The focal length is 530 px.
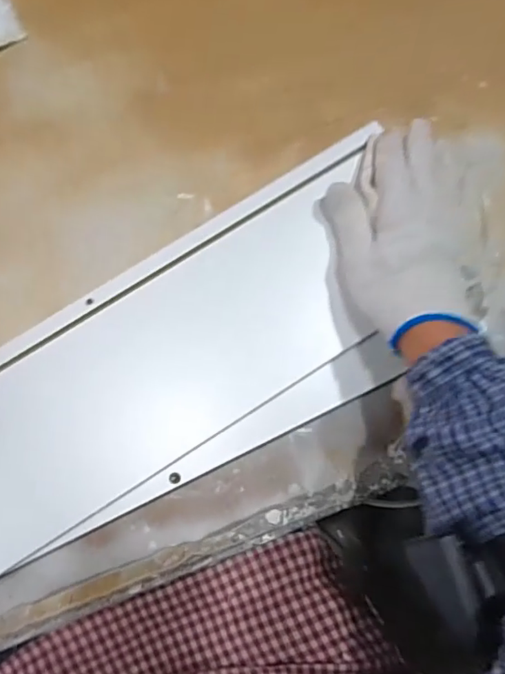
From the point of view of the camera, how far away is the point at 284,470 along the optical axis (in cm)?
43.2

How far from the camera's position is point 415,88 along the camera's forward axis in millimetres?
563

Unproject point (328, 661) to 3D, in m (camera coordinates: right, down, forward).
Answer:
(0.064, 0.274, 0.424)

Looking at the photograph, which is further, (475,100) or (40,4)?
(475,100)

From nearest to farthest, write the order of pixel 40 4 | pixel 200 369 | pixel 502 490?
pixel 502 490
pixel 200 369
pixel 40 4

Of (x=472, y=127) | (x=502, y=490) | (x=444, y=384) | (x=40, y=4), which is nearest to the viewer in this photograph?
(x=502, y=490)

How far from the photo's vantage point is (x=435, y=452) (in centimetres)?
33.9

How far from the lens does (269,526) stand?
0.418 metres

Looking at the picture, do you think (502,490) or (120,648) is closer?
(502,490)

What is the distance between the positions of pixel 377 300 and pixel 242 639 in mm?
306

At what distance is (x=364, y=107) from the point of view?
0.541 meters

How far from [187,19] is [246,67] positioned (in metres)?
0.070

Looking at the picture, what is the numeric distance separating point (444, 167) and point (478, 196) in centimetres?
3.5

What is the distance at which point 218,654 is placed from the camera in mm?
438

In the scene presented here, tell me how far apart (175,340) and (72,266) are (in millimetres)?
117

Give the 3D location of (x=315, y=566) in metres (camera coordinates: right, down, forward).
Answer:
(0.056, 0.210, 0.470)

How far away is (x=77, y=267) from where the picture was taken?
44.6cm

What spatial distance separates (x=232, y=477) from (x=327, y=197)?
9.15 inches

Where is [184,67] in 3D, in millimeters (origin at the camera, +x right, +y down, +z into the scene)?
(-67, -233, 520)

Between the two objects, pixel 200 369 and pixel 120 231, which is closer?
pixel 200 369

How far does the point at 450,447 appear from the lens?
1.081 feet

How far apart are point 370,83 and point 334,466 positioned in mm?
345

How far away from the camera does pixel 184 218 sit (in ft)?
1.573
